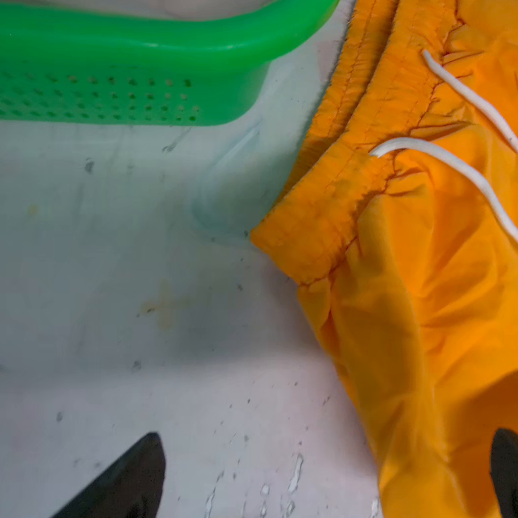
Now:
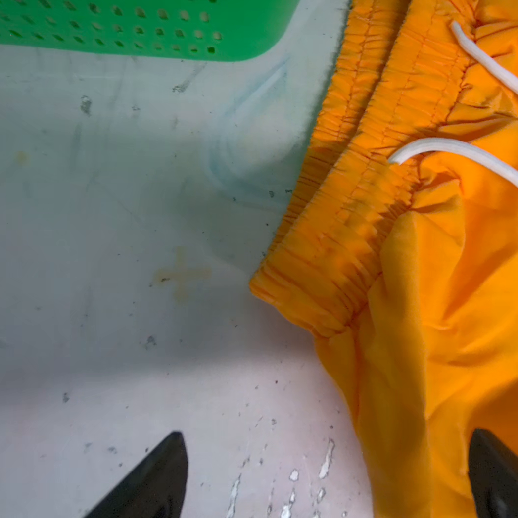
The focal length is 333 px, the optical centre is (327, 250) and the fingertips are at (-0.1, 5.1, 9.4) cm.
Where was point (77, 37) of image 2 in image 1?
[83, 114]
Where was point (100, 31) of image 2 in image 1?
[101, 109]
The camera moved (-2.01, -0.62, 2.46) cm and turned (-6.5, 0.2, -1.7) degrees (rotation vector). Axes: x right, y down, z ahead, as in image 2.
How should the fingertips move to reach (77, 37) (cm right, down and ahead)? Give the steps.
In image 1: (83, 114)
Lens distortion: small, but non-square pixels can throw off triangulation
Estimated depth ≈ 14.1 cm
Right of the camera ≈ -10.5 cm
Down from the camera ≈ -8.5 cm
Offset = (right, down, depth) - fingertips = (-10.5, -8.5, 14.1) - (-0.1, 5.1, 9.4) = (-10.4, -13.6, 4.7) cm
Would the fingertips close on that exact spot? no
